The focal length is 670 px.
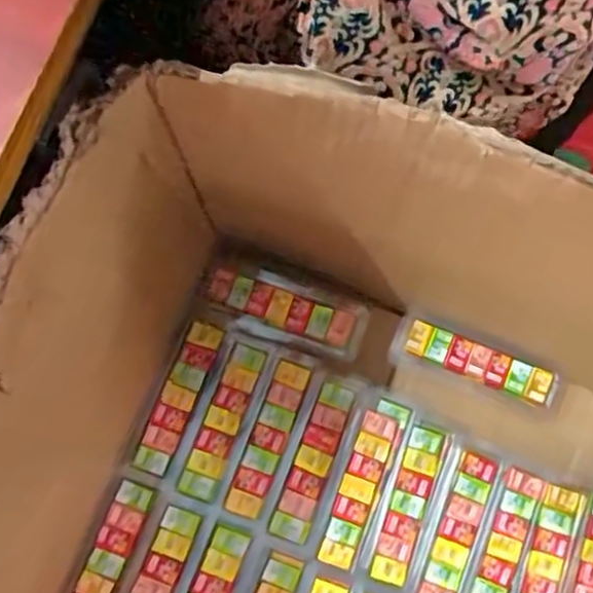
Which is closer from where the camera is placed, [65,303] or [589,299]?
[65,303]

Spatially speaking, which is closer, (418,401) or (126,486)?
(126,486)

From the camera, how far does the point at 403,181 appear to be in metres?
0.349

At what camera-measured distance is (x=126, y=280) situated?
15.50 inches

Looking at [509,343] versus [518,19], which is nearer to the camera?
[518,19]

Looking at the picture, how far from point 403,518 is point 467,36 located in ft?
1.153

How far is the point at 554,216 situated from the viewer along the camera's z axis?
331mm

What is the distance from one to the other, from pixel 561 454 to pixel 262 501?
0.258 metres

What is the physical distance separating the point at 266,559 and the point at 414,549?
0.115 metres

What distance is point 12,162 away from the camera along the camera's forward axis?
0.778 feet

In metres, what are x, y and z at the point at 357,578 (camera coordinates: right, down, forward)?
(0.048, 0.220, 0.521)

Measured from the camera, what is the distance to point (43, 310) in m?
0.310

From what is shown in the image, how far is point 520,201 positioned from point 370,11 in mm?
123

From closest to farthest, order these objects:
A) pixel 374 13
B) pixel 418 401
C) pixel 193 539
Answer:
pixel 374 13 < pixel 193 539 < pixel 418 401

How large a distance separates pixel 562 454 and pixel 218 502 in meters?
0.292

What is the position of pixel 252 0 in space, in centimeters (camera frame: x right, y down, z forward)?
(-2.3, -15.4, 35.2)

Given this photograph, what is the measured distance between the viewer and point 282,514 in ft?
1.658

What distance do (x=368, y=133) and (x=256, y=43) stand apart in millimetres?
90

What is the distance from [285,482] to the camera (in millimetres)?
513

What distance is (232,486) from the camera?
20.26 inches

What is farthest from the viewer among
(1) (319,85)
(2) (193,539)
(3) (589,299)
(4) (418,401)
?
(4) (418,401)

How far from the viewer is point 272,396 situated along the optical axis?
20.78 inches

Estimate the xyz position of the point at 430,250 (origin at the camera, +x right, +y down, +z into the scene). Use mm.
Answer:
(88, -30, 436)
